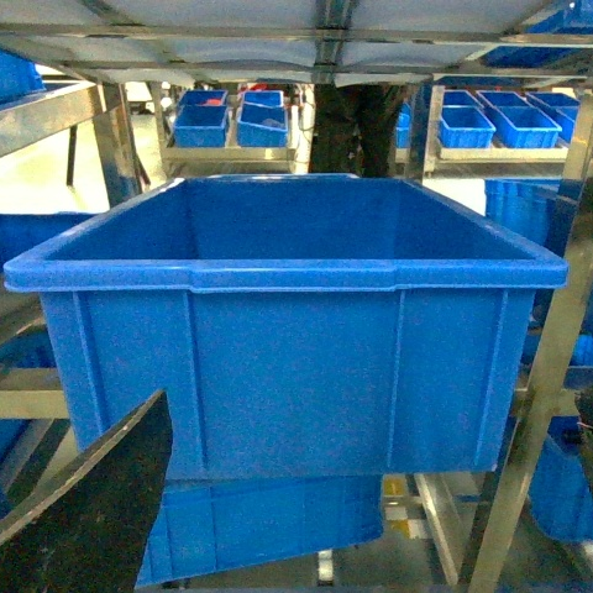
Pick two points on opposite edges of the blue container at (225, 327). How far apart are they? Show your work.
True span ≈ 30.4 cm
Opposite edges: (50, 333), (528, 318)
Apparent span = √((528 - 50)² + (333 - 318)²) = 478 px
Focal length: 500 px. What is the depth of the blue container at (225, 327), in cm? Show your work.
Depth = focal length · true span / apparent span = 500 · 30.4 / 478 = 31.8 cm
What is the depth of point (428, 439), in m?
0.36
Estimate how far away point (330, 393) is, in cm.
33.9
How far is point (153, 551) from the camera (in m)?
0.71
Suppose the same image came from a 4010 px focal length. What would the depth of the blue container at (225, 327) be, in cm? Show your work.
Depth = focal length · true span / apparent span = 4010 · 30.4 / 478 = 255.0 cm
